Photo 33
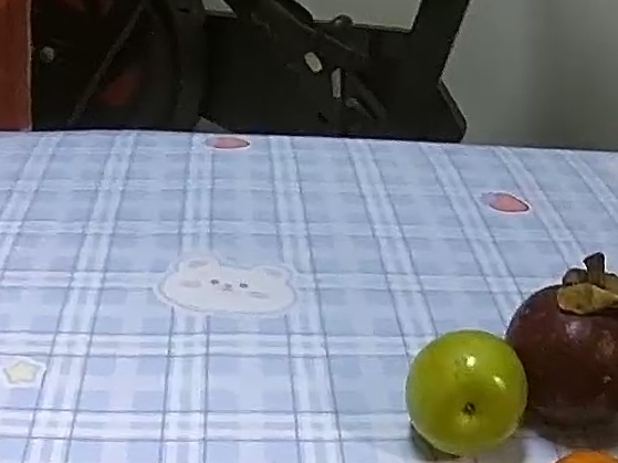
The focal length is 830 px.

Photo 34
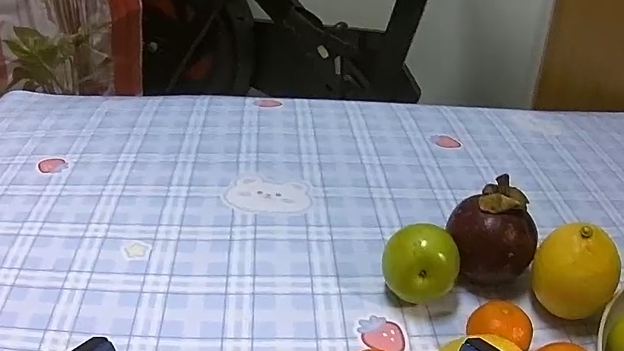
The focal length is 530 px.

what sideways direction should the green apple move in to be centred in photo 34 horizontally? left
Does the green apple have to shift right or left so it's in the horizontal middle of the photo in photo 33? left
